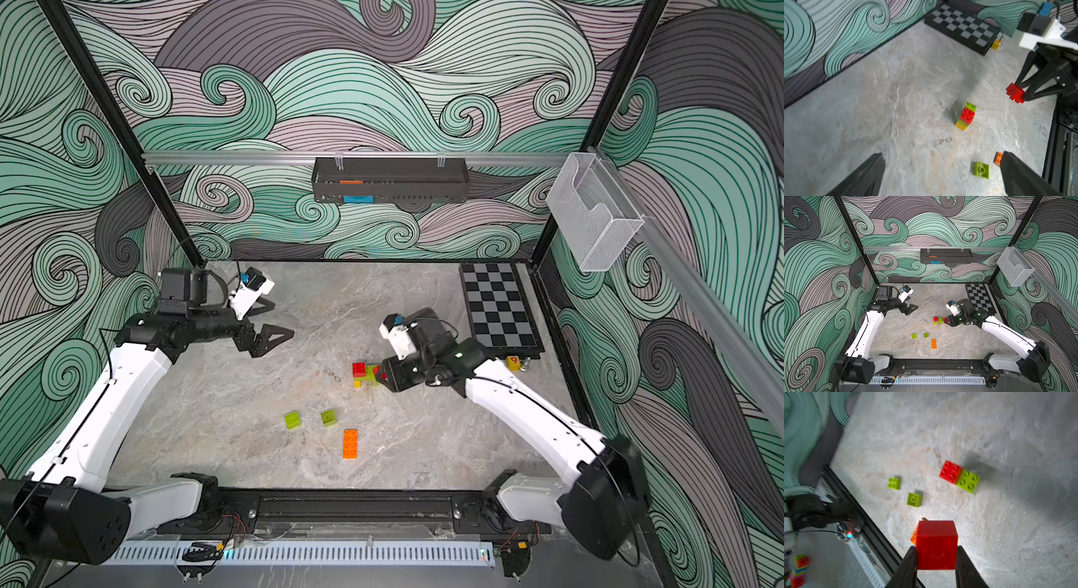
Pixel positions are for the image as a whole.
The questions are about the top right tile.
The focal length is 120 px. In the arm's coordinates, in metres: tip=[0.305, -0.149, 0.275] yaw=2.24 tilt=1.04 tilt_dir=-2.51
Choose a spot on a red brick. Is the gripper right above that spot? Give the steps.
Red brick: at (1013, 90)
Spot straight below the gripper: (935, 168)
Error right in the picture ≈ 0.169 m
Error up in the picture ≈ 0.136 m
Picture right, in the arm's axes = (cos(yaw), sin(yaw)) = (cos(2.24), sin(2.24)) = (-0.620, 0.784)
Picture up, in the arm's axes = (-sin(yaw), cos(yaw)) = (-0.784, -0.620)
Move = error right × picture right + error up × picture up = 0.169 × (-0.620, 0.784) + 0.136 × (-0.784, -0.620) = (-0.211, 0.048) m
Goal = tip + move = (0.305, -0.149) + (-0.211, 0.048) = (0.094, -0.101) m
Distance to move = √((-0.211)² + 0.048²) = 0.216 m
Lined up (within 0.02 m)? 0.216 ≥ 0.02, so no
